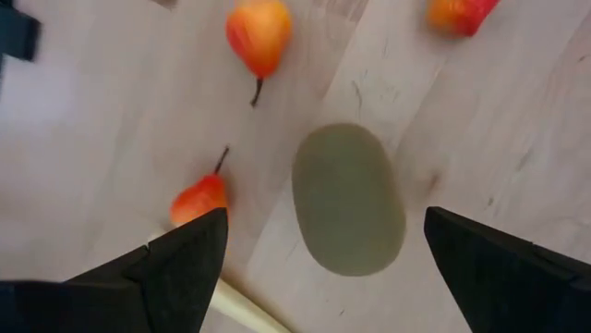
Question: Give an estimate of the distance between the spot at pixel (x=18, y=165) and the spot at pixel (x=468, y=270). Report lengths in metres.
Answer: 0.248 m

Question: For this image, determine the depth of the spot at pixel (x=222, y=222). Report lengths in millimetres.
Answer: 100 mm

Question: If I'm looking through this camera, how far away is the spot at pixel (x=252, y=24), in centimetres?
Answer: 12.9 cm

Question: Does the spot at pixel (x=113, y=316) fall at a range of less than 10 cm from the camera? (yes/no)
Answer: Yes

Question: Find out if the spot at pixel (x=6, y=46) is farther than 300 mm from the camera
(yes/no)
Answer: No

